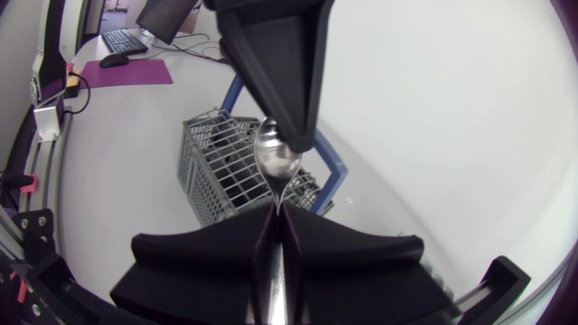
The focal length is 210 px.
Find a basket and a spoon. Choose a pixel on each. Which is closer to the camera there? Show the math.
Basket: pixel (223, 184), depth: about 23.7 cm
Spoon: pixel (277, 161), depth: about 10.7 cm
Compare the depths: 10.7 < 23.7
Closer to the camera: spoon
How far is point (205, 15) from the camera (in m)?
1.61
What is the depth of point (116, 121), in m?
0.36
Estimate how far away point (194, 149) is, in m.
0.25
